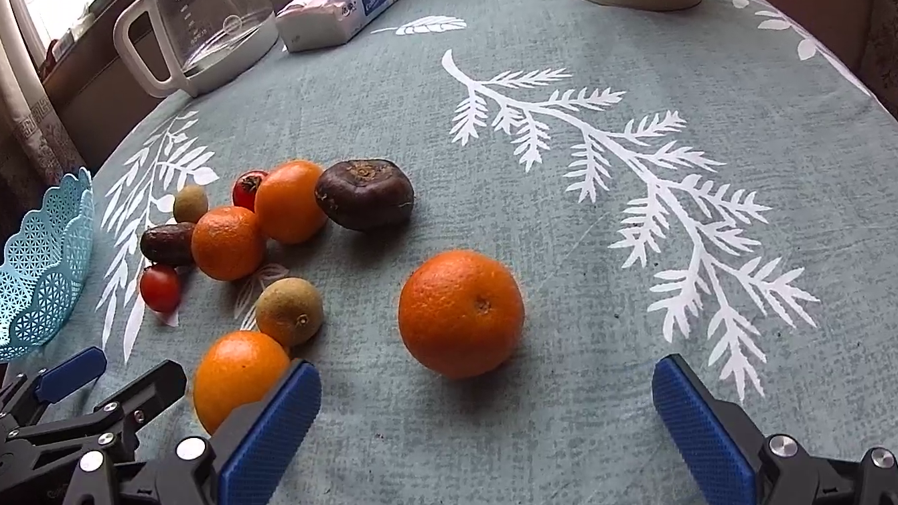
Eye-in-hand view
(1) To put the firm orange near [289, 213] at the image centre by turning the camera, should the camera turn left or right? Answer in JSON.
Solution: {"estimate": "left"}
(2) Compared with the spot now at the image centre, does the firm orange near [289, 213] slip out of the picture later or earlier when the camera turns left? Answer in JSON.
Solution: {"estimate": "later"}
